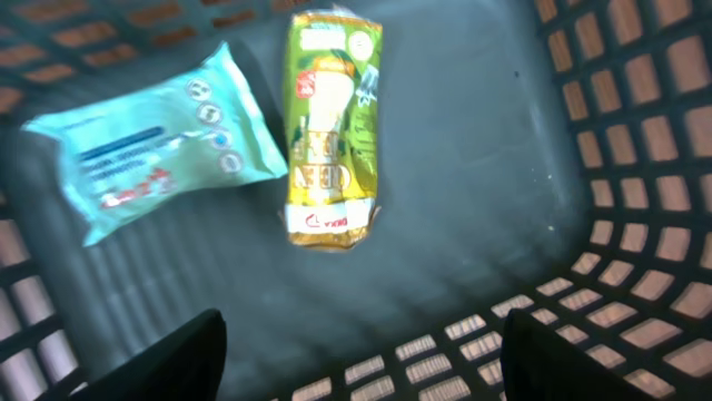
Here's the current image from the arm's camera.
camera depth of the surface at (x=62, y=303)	22.0 cm
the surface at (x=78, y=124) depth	20.2 cm
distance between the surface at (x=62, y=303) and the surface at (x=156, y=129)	12.4 cm
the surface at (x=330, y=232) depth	21.4 cm
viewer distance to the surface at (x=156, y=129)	20.7 cm
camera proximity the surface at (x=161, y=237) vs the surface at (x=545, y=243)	The surface at (x=161, y=237)
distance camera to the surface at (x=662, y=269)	21.1 cm
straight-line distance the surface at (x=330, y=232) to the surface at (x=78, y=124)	15.6 cm
